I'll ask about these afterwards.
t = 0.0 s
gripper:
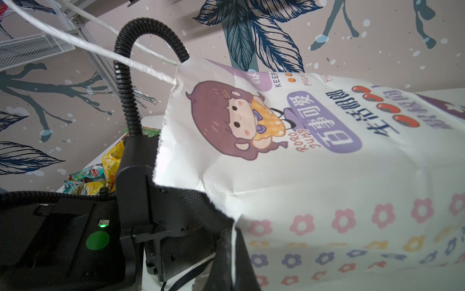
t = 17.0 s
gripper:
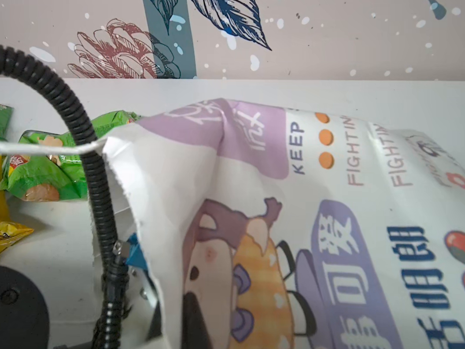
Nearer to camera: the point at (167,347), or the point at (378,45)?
The point at (167,347).
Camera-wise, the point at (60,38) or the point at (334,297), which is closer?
The point at (334,297).
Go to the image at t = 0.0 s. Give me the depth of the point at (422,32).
13 in.
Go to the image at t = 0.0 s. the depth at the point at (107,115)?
28 in.
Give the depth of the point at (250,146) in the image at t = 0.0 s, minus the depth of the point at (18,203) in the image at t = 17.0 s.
-10 in.
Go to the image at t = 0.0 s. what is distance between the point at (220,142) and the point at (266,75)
5 in.
